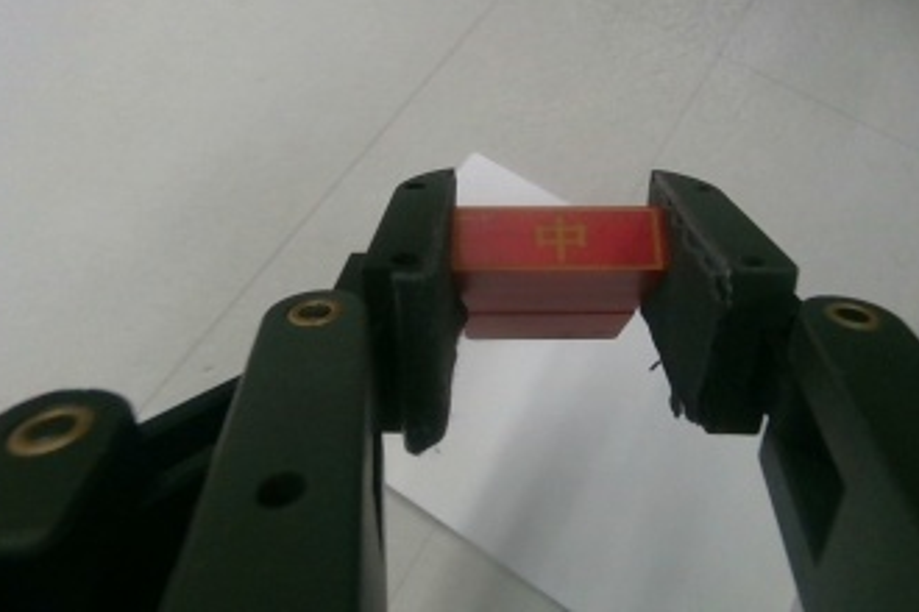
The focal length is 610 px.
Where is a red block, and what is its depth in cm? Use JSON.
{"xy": [555, 268], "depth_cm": 8.2}
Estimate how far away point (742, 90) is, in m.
0.24
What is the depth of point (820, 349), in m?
0.06
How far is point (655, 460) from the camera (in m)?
0.18
